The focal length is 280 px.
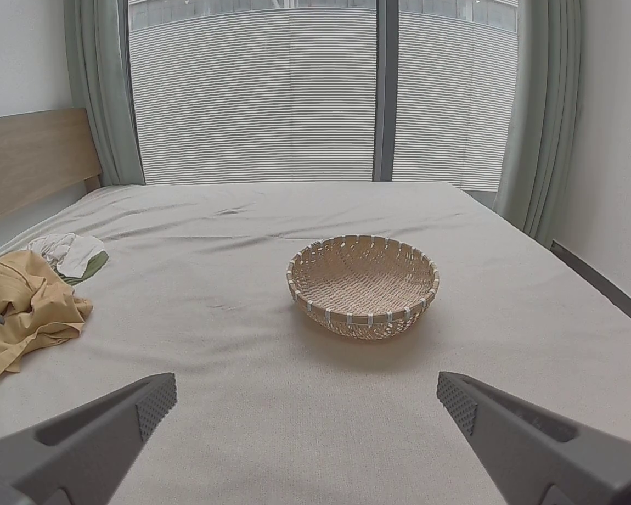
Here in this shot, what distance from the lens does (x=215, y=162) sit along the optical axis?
1475 mm

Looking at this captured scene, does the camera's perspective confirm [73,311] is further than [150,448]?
Yes

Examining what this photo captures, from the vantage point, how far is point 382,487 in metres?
0.250

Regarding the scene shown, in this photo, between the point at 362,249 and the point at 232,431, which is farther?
the point at 362,249

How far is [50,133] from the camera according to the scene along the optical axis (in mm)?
961

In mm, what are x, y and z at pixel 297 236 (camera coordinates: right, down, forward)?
(-51, -45, 811)

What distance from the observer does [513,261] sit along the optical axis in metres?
0.673

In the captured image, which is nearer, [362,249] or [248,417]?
[248,417]

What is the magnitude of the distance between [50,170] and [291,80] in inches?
50.53

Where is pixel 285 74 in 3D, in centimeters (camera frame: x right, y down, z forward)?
(-15.3, -91.3, 130.2)

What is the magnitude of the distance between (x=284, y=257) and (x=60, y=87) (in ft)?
5.212

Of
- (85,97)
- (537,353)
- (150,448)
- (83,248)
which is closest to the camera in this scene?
(150,448)

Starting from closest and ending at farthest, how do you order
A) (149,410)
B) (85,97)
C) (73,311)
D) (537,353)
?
(149,410) → (537,353) → (73,311) → (85,97)

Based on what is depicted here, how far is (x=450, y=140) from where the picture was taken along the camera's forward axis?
1.369 m

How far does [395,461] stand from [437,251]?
1.842 ft

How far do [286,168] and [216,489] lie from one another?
4.771 feet

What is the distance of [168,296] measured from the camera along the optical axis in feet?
1.818

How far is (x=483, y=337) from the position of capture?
439 mm

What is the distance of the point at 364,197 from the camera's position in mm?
1165

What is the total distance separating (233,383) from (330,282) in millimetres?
288

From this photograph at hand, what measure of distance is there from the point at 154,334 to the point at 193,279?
0.587 feet

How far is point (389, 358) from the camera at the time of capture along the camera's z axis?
0.413m

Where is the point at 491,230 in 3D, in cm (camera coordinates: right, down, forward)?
(58.4, -6.5, 85.5)
